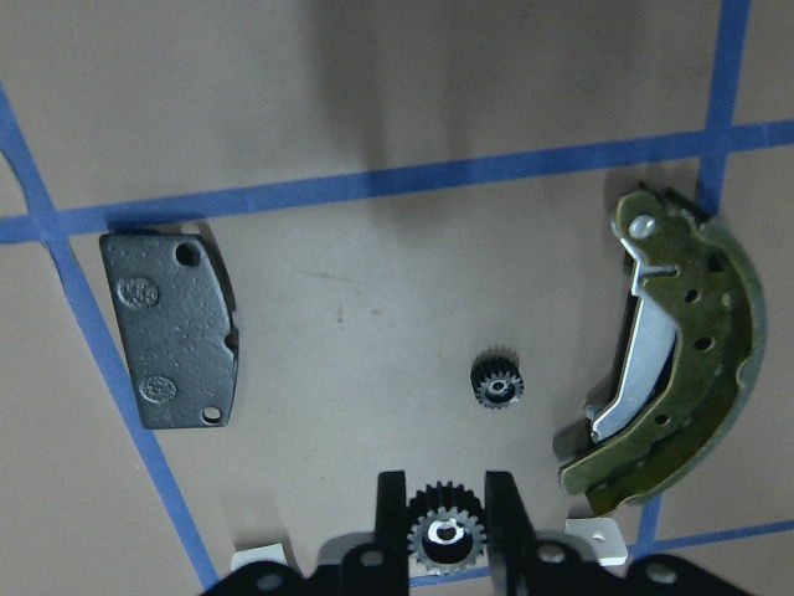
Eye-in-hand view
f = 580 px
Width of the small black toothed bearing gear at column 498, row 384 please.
I'd say 1.9 centimeters.
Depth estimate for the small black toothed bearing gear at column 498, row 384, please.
Its depth is about 22.5 centimeters.
